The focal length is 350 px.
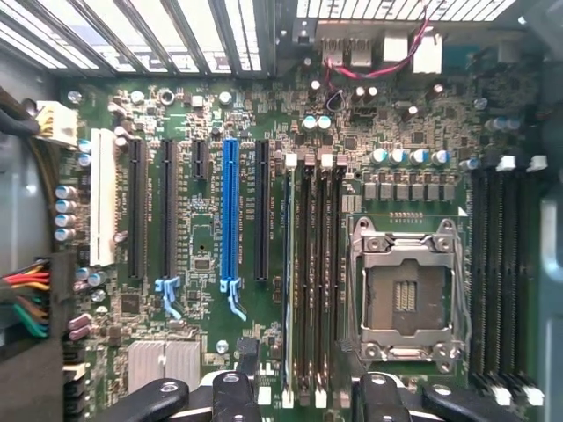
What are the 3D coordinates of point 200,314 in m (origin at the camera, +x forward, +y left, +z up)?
(0.231, 0.054, -0.066)

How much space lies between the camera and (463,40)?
8.35 inches

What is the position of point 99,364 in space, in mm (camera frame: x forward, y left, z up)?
(230, 121, -100)

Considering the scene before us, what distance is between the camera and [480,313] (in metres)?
0.23

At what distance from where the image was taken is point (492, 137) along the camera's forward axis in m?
0.23

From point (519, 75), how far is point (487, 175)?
0.07 metres

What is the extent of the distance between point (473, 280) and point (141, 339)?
0.743ft

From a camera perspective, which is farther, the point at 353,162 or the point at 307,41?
the point at 353,162

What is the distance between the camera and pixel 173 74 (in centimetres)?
22.6

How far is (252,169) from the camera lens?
231 mm

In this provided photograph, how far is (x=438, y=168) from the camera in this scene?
0.760 feet

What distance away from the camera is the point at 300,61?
9.02 inches

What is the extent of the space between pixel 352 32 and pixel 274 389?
233mm

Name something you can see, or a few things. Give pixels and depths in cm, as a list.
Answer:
- socket [405, 294]: 23.0 cm
- ram [288, 281]: 22.1 cm

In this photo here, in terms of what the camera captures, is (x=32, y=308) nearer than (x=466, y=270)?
Yes

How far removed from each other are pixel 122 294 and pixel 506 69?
0.29m

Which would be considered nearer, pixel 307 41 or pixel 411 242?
pixel 307 41

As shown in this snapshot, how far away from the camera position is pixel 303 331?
22.8 centimetres
